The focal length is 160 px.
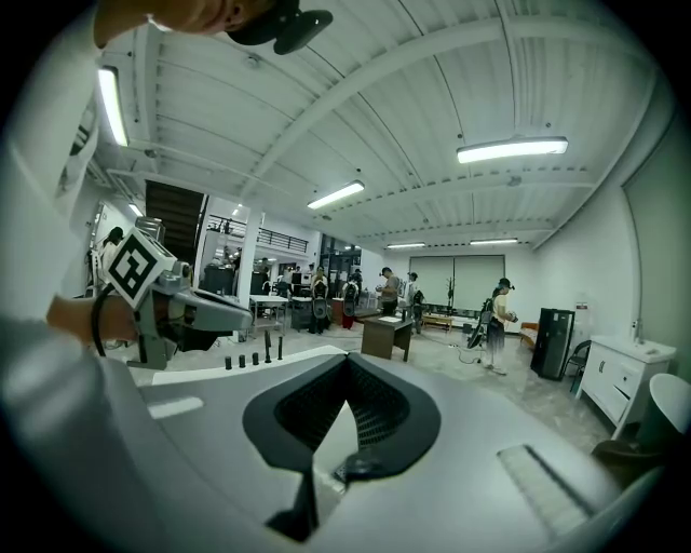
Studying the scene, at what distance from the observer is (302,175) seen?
7.544 ft

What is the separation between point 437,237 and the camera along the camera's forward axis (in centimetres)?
418.5

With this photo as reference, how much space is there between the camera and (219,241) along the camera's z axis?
328.9 cm

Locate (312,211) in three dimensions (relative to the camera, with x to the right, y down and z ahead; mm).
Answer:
(-867, -1389, 3602)

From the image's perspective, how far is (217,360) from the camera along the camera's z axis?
165.1 cm

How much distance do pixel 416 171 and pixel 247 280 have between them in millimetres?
3399

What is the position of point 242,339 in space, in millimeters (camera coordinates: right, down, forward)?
(-1884, 1222, 2401)

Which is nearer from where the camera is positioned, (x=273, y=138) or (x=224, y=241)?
(x=273, y=138)

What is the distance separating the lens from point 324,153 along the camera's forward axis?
183.1cm

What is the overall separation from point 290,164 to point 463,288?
5.275 meters

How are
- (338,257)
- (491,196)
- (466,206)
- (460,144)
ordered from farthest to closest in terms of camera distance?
(338,257) → (466,206) → (491,196) → (460,144)

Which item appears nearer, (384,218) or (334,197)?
(334,197)

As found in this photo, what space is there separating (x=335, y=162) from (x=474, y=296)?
496.4 centimetres

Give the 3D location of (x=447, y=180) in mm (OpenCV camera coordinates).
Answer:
(1462, -1336, 2010)

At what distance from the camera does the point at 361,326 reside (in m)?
4.439

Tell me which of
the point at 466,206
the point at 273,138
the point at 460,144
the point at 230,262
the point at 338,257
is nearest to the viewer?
the point at 460,144

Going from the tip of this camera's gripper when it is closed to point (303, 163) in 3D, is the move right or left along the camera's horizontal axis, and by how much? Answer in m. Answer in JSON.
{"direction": "left", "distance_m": 0.650}

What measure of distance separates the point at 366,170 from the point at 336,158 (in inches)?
18.55

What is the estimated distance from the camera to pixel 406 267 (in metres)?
4.784

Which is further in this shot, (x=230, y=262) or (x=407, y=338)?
(x=230, y=262)

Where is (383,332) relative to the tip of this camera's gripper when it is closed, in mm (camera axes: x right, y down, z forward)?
(455, 756, 1898)

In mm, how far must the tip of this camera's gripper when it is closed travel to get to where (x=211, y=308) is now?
159

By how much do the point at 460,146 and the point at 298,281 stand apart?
477.5cm

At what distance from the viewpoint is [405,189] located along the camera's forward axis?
2.458 metres

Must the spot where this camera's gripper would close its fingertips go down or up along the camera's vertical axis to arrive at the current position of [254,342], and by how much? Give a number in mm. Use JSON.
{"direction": "down", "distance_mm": 1229}

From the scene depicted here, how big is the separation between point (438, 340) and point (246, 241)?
487.8 centimetres

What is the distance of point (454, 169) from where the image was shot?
5.722ft
